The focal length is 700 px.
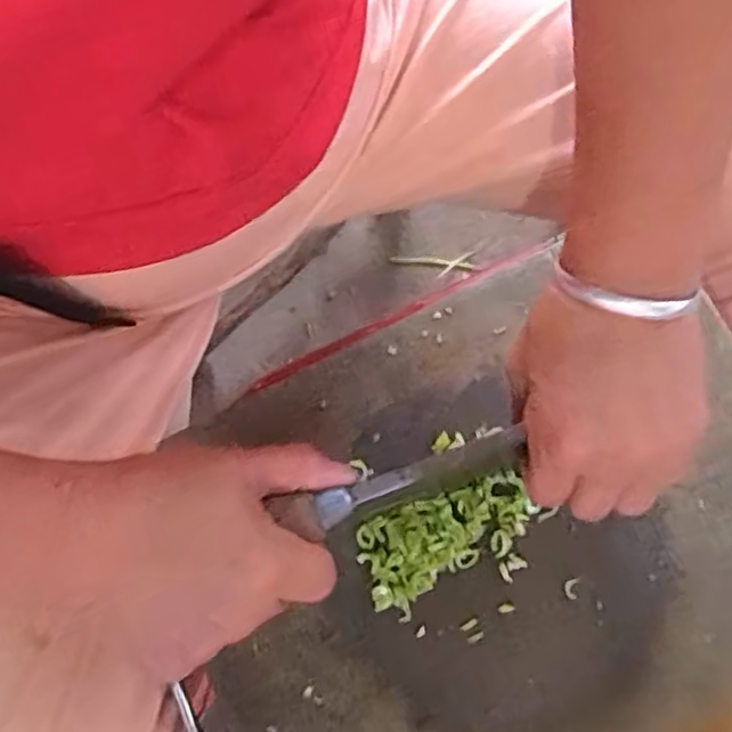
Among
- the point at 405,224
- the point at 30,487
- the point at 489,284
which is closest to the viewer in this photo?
the point at 30,487

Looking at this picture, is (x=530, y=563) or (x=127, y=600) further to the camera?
(x=530, y=563)

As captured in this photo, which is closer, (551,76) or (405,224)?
(551,76)

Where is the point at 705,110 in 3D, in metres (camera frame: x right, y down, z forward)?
(0.121, -0.091, 0.245)

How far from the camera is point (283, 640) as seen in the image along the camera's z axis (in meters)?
0.396

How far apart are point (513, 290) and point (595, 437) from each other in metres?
0.147

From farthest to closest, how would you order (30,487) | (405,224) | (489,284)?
1. (405,224)
2. (489,284)
3. (30,487)

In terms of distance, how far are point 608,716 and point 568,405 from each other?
191 mm

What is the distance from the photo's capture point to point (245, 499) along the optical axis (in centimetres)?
30.1

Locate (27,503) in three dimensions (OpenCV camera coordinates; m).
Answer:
(-0.125, 0.051, 0.270)

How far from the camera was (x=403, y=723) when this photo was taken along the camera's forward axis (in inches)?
15.07

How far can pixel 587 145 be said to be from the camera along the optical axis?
27.2cm

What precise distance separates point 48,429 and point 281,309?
461 mm

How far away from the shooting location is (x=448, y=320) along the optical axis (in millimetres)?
424

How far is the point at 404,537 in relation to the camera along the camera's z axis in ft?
1.295

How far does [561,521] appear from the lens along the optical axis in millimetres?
393

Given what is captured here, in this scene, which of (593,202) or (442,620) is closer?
(593,202)

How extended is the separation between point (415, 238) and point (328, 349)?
1.403 feet

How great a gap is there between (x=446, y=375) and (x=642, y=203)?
0.583ft

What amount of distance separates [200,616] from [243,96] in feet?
0.708

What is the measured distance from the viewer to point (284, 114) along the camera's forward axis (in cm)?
33.3

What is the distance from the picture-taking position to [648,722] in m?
0.372

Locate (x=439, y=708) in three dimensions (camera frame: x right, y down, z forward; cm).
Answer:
(4.1, 18.7, 38.4)
